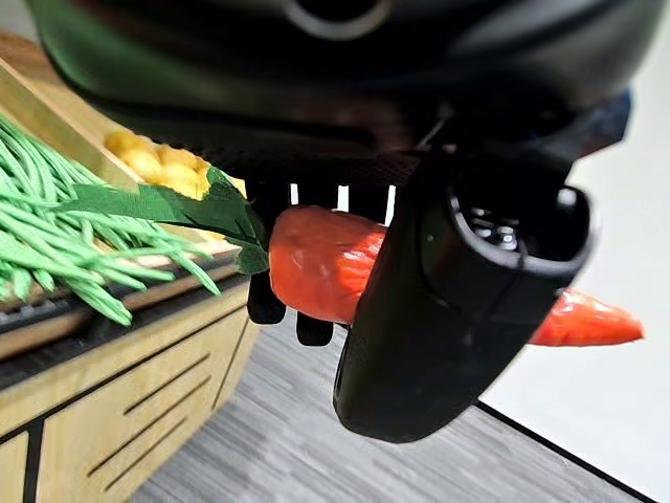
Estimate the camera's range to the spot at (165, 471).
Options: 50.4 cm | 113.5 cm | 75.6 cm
75.6 cm
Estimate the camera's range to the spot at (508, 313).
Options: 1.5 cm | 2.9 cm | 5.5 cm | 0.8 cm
5.5 cm
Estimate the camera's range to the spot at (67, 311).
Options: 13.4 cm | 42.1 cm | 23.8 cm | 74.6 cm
23.8 cm
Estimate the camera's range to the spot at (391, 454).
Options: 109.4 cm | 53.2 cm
109.4 cm
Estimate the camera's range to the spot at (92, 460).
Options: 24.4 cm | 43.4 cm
43.4 cm
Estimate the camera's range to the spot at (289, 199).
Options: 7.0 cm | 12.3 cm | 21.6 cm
12.3 cm
